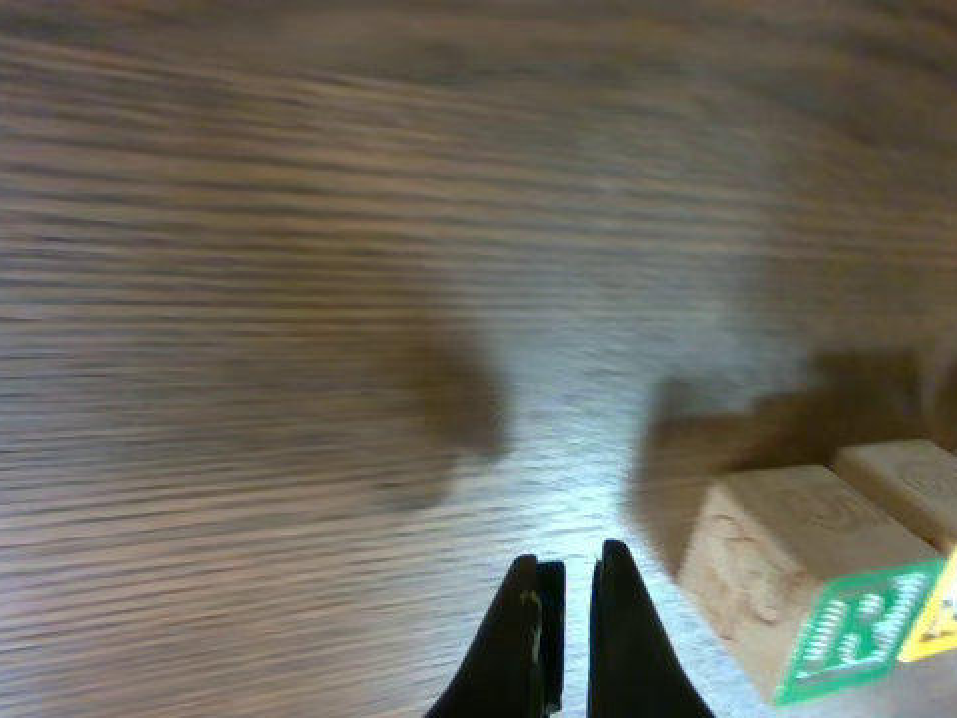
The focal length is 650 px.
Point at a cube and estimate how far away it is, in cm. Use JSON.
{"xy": [806, 577], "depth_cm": 10.3}
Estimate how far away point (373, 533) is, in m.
0.10
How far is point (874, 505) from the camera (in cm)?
12.5
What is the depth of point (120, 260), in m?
0.07
